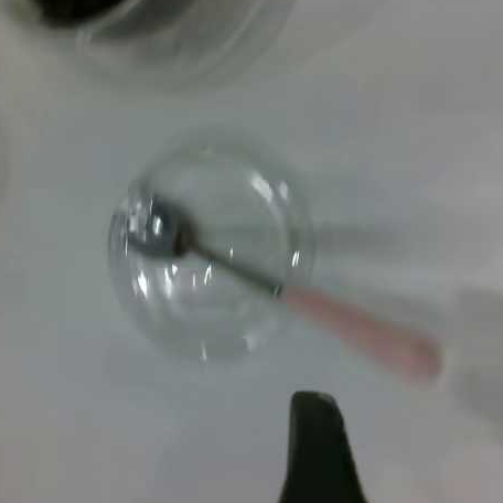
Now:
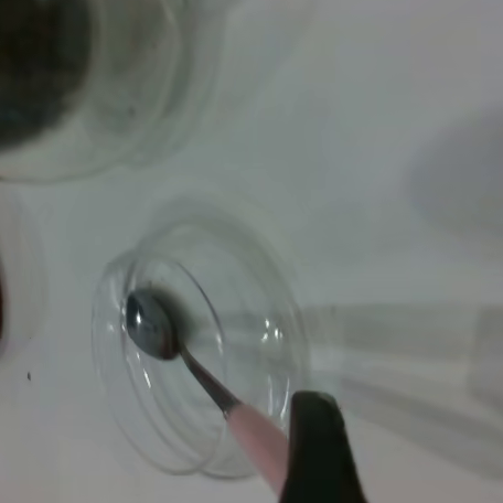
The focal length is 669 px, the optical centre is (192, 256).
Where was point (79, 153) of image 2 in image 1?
[91, 67]
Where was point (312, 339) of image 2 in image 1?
[319, 247]
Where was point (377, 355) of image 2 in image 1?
[376, 261]
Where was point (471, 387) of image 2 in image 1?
[447, 284]
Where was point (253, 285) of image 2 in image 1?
[270, 203]
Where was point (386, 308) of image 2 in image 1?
[392, 227]
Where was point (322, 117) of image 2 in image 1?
[370, 84]
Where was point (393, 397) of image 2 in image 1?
[382, 291]
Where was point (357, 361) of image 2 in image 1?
[357, 265]
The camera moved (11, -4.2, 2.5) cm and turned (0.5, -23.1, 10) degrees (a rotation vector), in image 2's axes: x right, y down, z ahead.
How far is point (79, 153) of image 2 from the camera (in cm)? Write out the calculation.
In image 1: (91, 67)
Lens distortion: small
With the camera's turn undone = (91, 67) rotated by (-0.5, 23.1, -10) degrees = (332, 68)
Parallax in x = 332 - 79 = 253 px
Pixels from centre = 332 - 192 = 140 px
Depth = (focal length * move right - pixels from centre * move ahead) / parallax = (669 * 11 - 140 * 2.5) / 253 = (7359 - 350) / 253 = 7009 / 253 = 27.7 cm
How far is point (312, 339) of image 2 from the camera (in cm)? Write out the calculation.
In image 1: (319, 247)
Lens distortion: small
With the camera's turn undone = (319, 247) rotated by (-0.5, 23.1, -10) degrees = (635, 199)
Parallax in x = 635 - 312 = 323 px
Pixels from centre = 635 - 192 = 443 px
Depth = (focal length * move right - pixels from centre * move ahead) / parallax = (669 * 11 - 443 * 2.5) / 323 = (7359 - 1107.5) / 323 = 6251.5 / 323 = 19.4 cm
